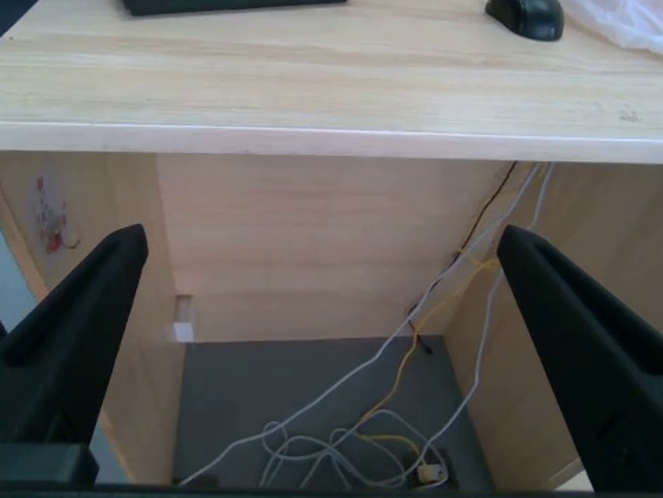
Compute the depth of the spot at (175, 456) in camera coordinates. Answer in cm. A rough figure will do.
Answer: 100 cm
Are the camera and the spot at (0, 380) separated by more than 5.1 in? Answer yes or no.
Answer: no
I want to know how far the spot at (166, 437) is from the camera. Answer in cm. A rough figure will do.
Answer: 90 cm
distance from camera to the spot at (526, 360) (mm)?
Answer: 981 mm
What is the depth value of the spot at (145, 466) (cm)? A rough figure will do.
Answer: 72 cm
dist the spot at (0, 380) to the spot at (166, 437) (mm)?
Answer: 948 mm
